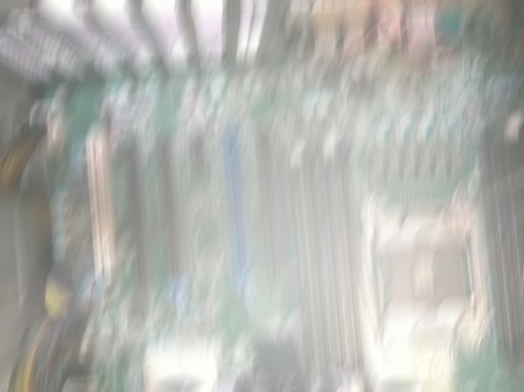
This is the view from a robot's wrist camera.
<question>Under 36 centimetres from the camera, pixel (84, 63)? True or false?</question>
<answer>true</answer>
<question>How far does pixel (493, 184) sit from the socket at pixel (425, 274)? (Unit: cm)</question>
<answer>around 7.2 centimetres</answer>
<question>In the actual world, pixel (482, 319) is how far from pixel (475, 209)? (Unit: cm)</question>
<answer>around 7.1 centimetres</answer>
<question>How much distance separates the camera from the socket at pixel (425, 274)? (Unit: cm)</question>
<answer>around 29.5 centimetres</answer>
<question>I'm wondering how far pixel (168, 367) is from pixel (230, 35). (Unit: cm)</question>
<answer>around 19.7 centimetres</answer>
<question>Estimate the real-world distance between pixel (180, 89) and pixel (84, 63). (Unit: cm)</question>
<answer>around 5.9 centimetres</answer>
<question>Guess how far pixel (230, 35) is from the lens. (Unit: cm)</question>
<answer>around 23.4 centimetres</answer>
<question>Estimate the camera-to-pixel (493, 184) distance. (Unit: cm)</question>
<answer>around 29.6 centimetres</answer>
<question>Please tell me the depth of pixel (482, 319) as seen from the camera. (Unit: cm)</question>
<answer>around 29.8 centimetres</answer>
